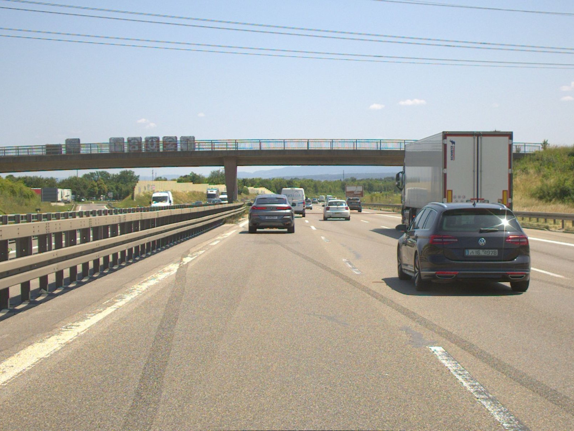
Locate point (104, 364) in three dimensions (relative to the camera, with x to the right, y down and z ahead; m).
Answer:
(-1.63, 1.32, 10.99)

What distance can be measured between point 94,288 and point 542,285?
22.9 ft

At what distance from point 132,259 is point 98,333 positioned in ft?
48.5

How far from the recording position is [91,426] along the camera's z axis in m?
8.16

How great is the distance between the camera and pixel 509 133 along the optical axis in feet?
144

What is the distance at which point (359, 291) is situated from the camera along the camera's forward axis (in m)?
19.4

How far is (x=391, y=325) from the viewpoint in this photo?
47.2 ft

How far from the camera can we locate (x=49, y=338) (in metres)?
13.0

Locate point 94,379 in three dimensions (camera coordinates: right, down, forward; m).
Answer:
(-1.58, 1.34, 10.09)

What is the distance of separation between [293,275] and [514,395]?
45.0 feet

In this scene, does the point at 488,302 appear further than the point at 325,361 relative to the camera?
Yes

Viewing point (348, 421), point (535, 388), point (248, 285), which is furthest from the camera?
point (248, 285)

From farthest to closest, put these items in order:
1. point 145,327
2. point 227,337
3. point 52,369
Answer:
point 145,327, point 227,337, point 52,369

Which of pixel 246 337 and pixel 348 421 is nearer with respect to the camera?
pixel 348 421

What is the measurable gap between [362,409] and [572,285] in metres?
12.7

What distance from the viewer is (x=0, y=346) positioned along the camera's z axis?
12252 mm

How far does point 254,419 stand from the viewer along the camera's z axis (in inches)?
328

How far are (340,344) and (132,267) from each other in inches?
526

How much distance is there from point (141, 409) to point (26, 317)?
22.2 feet

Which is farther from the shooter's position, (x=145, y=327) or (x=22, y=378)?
(x=145, y=327)

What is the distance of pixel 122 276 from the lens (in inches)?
890

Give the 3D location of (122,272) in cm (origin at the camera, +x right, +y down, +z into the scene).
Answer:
(-319, 109, 2390)

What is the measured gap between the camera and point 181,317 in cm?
1526
